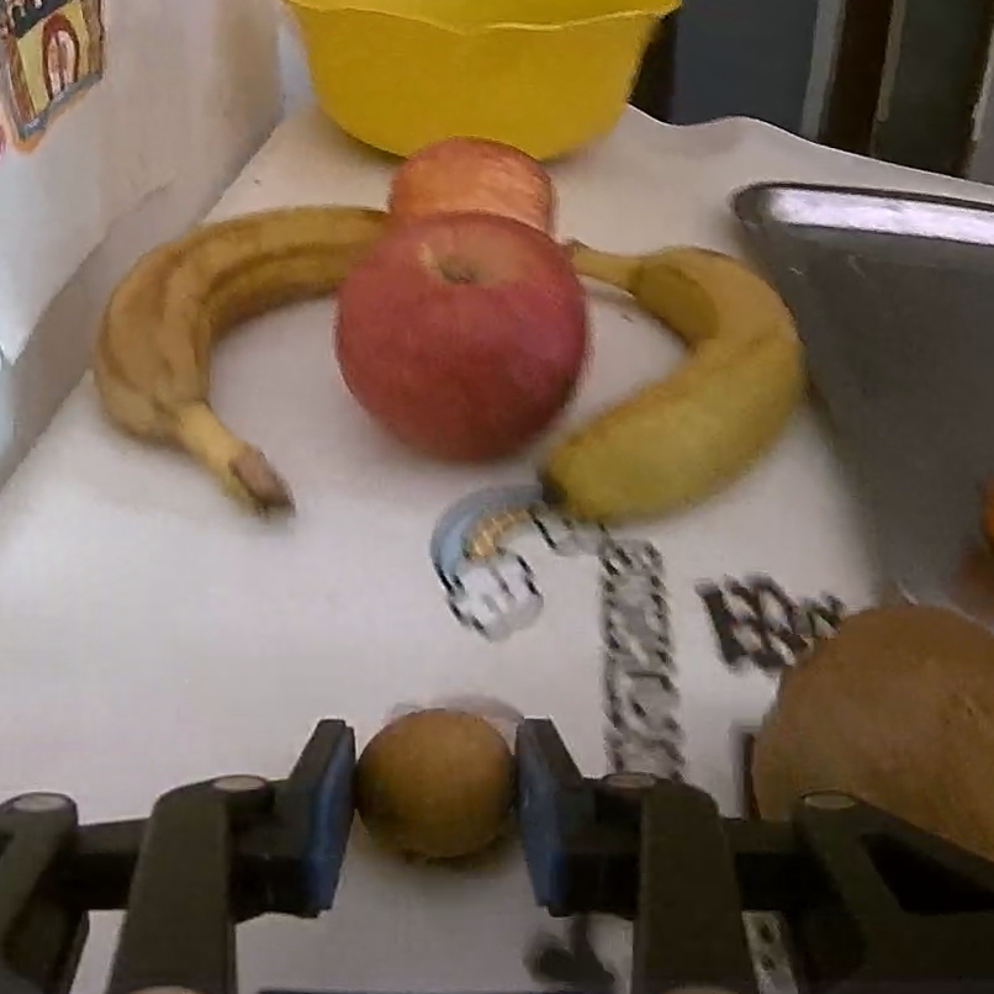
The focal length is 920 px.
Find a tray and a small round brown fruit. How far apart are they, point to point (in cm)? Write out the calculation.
Tray: at (935, 311), depth ~ 33.2 cm
Small round brown fruit: at (435, 778), depth ~ 13.7 cm
Difference across the image ~ 24.4 cm
Depth difference = 33.2 - 13.7 = 19.5 cm
Straight-line distance = sqrt(difference across the image**2 + depth difference**2) = sqrt(24.4**2 + 19.5**2) = 31.2 cm
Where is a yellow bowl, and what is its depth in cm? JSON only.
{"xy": [511, 32], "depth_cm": 34.5}
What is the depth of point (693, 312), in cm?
29.3
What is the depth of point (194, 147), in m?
0.386
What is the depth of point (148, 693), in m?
0.188
